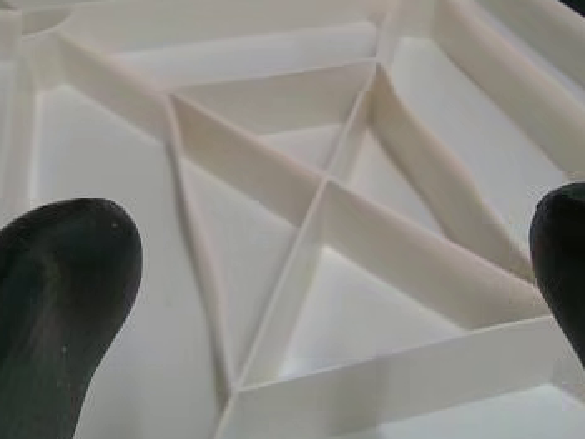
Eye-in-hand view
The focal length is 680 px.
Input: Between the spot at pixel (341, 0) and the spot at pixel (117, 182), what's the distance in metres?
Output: 0.172 meters.
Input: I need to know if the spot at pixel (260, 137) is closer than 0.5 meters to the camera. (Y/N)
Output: Y.
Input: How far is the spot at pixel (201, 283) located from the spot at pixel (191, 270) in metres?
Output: 0.007 meters.
